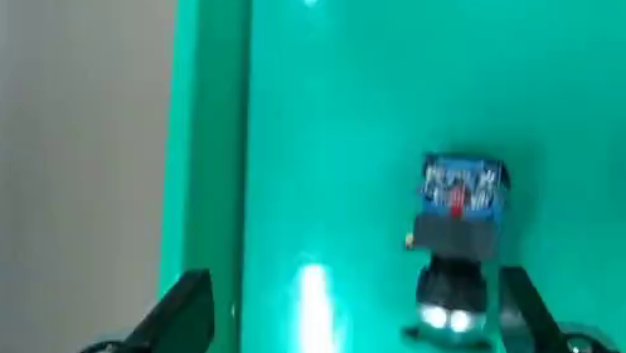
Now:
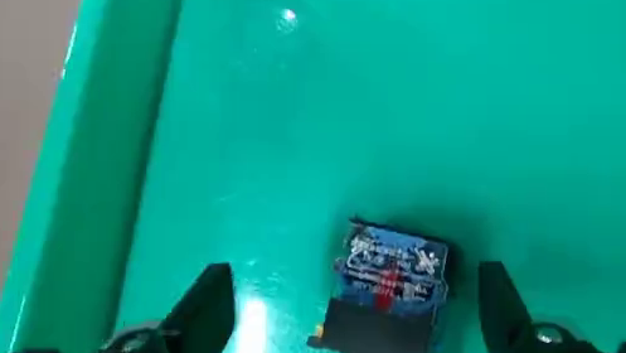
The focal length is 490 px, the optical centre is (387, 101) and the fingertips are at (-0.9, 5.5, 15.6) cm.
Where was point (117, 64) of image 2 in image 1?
[212, 52]
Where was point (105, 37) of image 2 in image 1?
[200, 31]
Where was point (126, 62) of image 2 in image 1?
[218, 49]
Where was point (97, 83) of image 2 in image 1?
[201, 68]
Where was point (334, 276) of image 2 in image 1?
[416, 199]
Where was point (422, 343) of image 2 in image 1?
[489, 237]
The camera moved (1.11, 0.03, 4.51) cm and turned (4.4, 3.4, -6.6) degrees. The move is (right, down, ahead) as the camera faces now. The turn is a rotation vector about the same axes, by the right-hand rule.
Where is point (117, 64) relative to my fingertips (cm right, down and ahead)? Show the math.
Same point in image 1: (212, 52)
Lens distortion: small
With the camera's turn undone = (212, 52) rotated by (-4.4, -3.4, 6.6) degrees = (185, 67)
Parallax in x = 185 - 117 = 68 px
Pixels from centre = 185 - 387 = -202 px
Depth = (focal length * move right - pixels from centre * move ahead) / parallax = (490 * 1.11 - (-202) * 4.51) / 68 = (543.9 - (-911.02)) / 68 = 1454.92 / 68 = 21.4 cm
Right of the camera = (x - centre x) * depth / focal length = (117 - 387) * 21.4 / 490 = -11.8 cm
Down from the camera = (y - centre y) * depth / focal length = (64 - 101) * 21.4 / 490 = -1.6 cm
From the fingertips = (right, down, depth) - fingertips = (-11.8, -1.6, 21.4) - (-0.9, 5.5, 15.6) = (-10.9, -7.1, 5.8) cm
If I closed now, would that point be between the fingertips? no
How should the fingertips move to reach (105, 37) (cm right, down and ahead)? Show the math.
Same point in image 1: (200, 31)
Lens distortion: small
With the camera's turn undone = (200, 31) rotated by (-4.4, -3.4, 6.6) degrees = (175, 45)
Parallax in x = 175 - 105 = 70 px
Pixels from centre = 175 - 387 = -212 px
Depth = (focal length * move right - pixels from centre * move ahead) / parallax = (490 * 1.11 - (-212) * 4.51) / 70 = (543.9 - (-956.12)) / 70 = 1500.02 / 70 = 21.4 cm
Right of the camera: about -12.5 cm
Down from the camera: about -2.9 cm
From the fingertips = (right, down, depth) - fingertips = (-12.5, -2.9, 21.4) - (-0.9, 5.5, 15.6) = (-11.6, -8.4, 5.8) cm
If I closed now, would that point be between the fingertips? no
